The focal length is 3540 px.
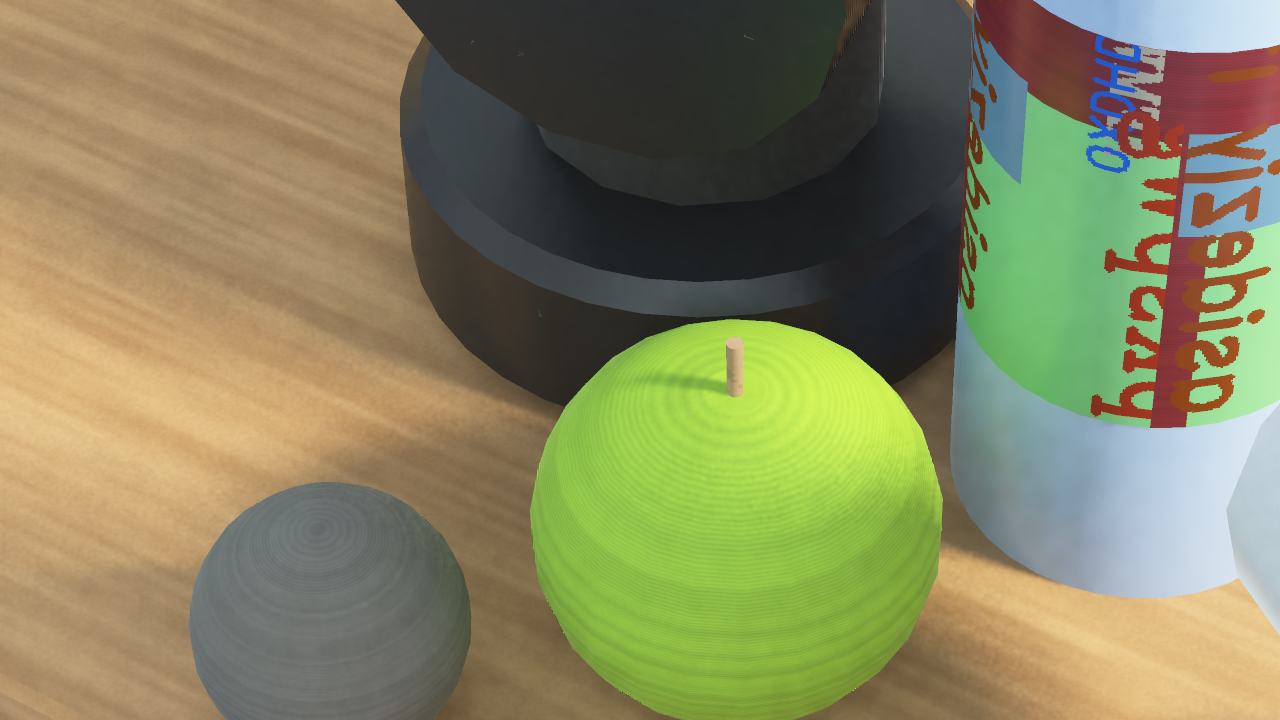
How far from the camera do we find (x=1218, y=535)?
1.827ft

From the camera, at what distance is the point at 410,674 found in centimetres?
52.3

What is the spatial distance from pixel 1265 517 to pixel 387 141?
240mm

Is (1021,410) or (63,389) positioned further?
(63,389)

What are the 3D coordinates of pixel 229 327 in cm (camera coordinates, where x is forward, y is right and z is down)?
(61.3, -7.1, -0.6)

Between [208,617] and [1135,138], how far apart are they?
153 millimetres

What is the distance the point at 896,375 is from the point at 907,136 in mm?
40

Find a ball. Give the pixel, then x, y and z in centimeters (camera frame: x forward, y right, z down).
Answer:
(330, 610), at (51.7, -4.5, 3.7)

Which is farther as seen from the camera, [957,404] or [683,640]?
[957,404]

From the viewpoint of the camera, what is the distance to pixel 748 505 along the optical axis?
0.510 metres

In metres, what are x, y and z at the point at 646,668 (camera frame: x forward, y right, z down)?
(0.521, 0.001, 0.045)

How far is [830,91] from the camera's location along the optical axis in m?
0.573

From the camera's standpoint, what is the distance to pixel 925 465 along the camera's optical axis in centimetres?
53.0

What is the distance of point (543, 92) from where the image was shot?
0.555 meters

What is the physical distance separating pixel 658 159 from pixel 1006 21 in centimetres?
9.1

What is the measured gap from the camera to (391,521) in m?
0.528

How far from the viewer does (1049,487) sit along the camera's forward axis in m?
0.554

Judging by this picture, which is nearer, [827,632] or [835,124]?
[827,632]
